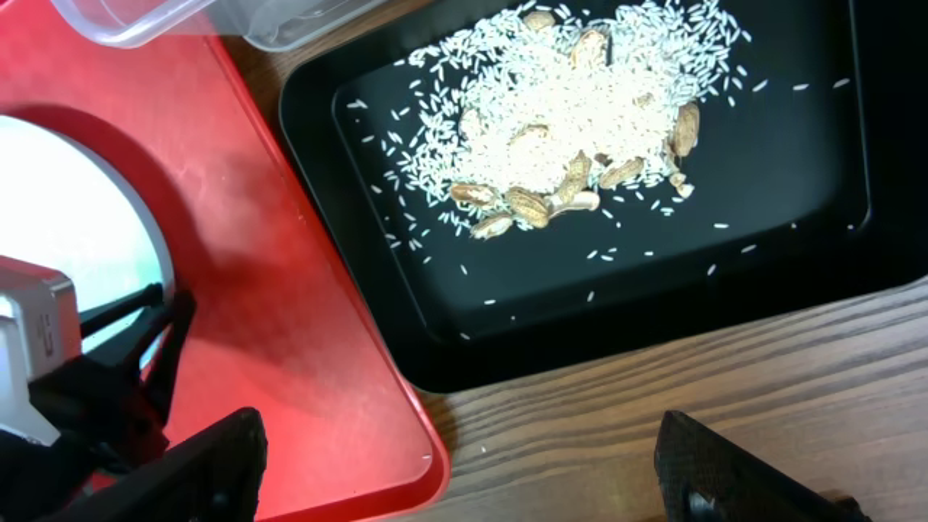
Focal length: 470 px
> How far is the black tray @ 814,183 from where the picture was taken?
236 millimeters
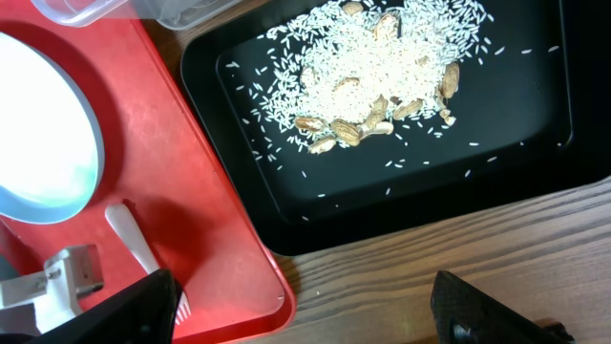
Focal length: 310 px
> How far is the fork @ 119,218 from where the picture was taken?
317 millimeters
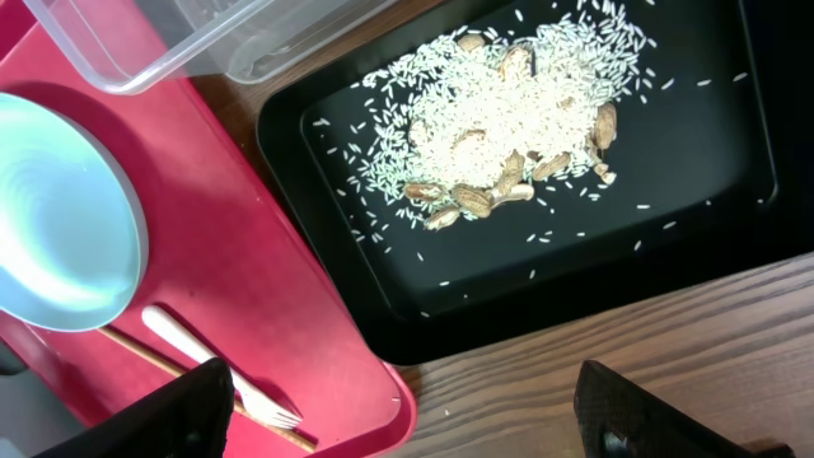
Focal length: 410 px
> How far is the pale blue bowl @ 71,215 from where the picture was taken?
311 millimeters
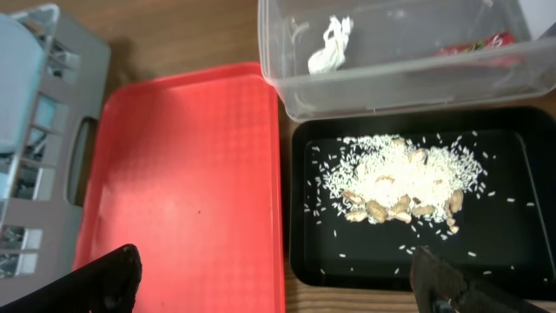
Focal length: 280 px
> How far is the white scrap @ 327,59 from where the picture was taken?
375 millimeters
